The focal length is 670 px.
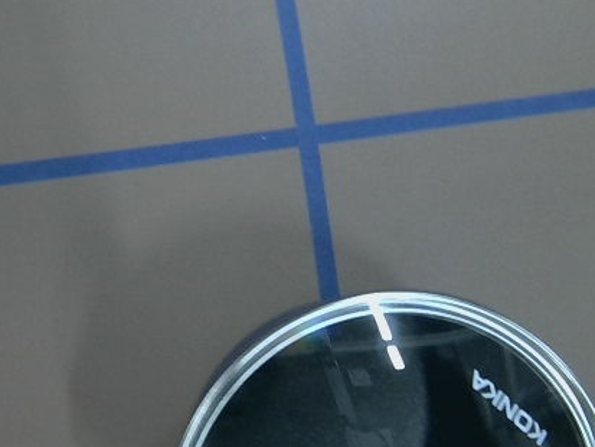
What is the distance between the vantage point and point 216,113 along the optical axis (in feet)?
1.108

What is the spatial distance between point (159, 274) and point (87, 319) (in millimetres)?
41

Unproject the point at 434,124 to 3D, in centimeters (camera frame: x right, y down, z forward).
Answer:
(7.0, -5.1, 35.5)

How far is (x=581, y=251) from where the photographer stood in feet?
1.191

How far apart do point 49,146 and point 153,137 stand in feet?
0.165

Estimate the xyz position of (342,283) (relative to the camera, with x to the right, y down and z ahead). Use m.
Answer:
(0.023, 0.031, 0.342)

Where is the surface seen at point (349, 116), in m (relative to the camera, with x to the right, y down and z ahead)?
(0.026, -0.055, 0.349)

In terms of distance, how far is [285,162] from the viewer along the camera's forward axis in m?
0.342

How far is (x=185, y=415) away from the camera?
32.4cm

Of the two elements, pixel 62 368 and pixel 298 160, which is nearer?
pixel 62 368

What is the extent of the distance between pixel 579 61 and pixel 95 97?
0.253 metres

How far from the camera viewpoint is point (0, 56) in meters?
0.323

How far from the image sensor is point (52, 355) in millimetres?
316

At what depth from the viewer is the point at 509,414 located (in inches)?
10.74

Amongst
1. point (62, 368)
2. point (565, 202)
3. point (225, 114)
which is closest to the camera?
point (62, 368)

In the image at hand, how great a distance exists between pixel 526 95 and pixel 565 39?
0.037 m

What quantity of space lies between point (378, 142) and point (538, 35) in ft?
0.340

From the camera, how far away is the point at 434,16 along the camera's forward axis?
0.360 m

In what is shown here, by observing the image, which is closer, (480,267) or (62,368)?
(62,368)

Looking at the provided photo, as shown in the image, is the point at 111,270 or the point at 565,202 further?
the point at 565,202

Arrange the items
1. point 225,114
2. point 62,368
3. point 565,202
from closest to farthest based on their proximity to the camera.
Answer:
point 62,368 < point 225,114 < point 565,202

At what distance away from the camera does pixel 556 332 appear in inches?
14.08

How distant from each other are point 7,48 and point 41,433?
0.617 ft
